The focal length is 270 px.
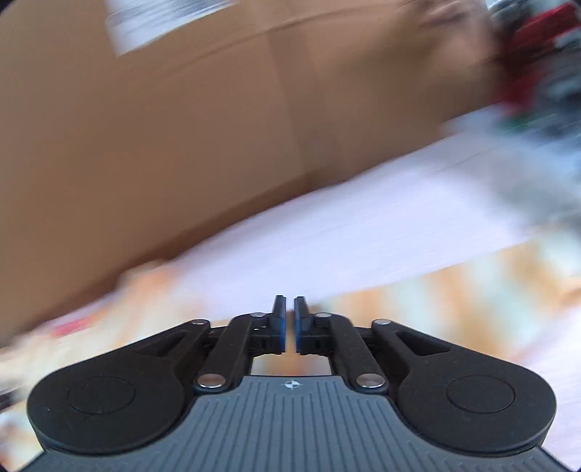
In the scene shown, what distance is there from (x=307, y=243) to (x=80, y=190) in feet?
0.76

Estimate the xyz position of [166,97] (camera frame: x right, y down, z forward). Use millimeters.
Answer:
(-107, -117, 189)

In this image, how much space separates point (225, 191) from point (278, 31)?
16.5 cm

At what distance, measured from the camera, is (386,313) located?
0.15 meters

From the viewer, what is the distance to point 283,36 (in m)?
0.19

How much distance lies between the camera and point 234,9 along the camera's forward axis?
0.528 feet

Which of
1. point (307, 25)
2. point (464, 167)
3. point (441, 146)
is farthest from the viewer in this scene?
point (441, 146)

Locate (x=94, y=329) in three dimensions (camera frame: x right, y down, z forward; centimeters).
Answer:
(-23.7, 11.3, 24.1)

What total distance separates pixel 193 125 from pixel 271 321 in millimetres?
190

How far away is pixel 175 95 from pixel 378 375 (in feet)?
0.78

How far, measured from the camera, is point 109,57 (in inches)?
5.88

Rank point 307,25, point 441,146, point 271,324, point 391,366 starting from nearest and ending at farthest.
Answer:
point 391,366
point 271,324
point 307,25
point 441,146

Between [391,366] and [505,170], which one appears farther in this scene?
[505,170]

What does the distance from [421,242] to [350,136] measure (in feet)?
0.47

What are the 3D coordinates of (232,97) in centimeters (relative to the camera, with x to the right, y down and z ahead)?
(-5.3, -11.9, 20.9)

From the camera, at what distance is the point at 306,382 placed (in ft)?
0.18

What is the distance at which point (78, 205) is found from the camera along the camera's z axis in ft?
0.70

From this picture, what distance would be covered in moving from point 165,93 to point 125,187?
99mm

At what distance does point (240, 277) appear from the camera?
0.748ft

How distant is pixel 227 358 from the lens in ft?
0.21

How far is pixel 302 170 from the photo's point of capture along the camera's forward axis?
27.8 cm

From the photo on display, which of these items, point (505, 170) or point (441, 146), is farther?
point (441, 146)
